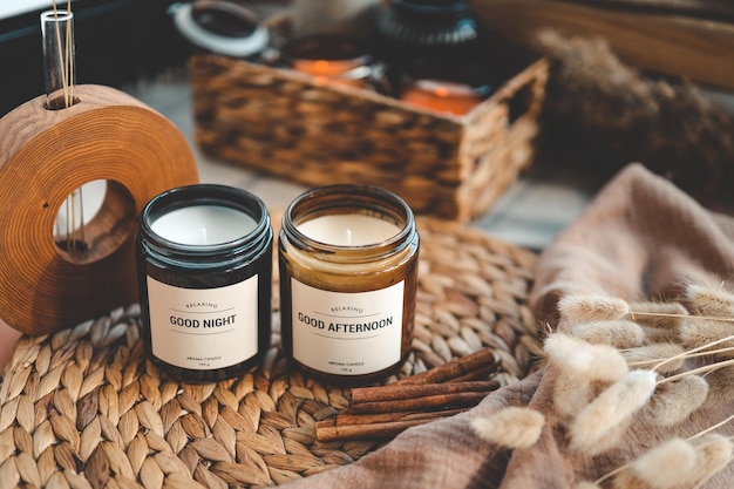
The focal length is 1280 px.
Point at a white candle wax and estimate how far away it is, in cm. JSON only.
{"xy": [348, 230], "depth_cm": 70.7}
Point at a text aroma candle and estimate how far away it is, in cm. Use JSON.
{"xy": [347, 282], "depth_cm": 66.7}
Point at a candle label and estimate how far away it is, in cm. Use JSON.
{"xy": [347, 328], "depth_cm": 67.8}
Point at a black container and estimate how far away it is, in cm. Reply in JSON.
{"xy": [204, 283], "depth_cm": 65.9}
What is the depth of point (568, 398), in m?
0.630
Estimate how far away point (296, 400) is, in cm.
70.2
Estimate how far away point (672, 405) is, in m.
0.632
